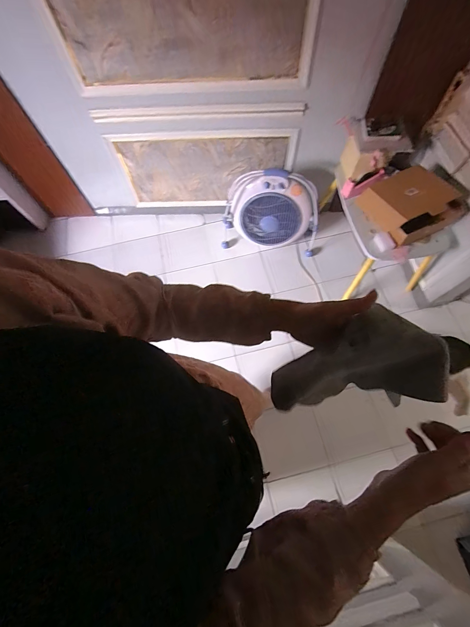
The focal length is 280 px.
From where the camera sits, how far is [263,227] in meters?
1.647

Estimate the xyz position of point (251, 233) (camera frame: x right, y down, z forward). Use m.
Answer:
(0.102, -0.496, 1.713)

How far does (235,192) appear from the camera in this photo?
155.3cm

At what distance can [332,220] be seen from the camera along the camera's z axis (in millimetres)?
1813

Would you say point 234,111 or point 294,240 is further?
point 294,240

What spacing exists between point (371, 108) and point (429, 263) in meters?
0.810

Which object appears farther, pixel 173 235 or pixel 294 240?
pixel 173 235

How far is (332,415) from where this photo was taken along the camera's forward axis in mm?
900

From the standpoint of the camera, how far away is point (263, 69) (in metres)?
1.175

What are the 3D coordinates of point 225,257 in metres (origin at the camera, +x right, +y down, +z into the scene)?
(-0.065, -0.374, 1.838)

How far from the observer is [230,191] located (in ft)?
5.382

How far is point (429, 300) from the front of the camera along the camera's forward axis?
1.516 m

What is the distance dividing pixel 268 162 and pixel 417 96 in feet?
2.337

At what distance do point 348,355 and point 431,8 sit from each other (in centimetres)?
139.9

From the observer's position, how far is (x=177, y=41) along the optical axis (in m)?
1.116

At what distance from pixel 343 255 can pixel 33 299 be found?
5.894ft

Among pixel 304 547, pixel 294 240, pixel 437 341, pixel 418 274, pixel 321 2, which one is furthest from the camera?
pixel 294 240

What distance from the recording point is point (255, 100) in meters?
1.293

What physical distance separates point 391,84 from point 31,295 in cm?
162.4

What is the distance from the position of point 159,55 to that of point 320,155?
2.872 ft

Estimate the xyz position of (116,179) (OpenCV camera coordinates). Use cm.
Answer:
(-75.2, -84.8, 174.7)

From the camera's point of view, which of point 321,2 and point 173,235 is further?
point 173,235

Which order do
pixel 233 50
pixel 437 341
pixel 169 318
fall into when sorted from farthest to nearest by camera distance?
pixel 233 50, pixel 169 318, pixel 437 341
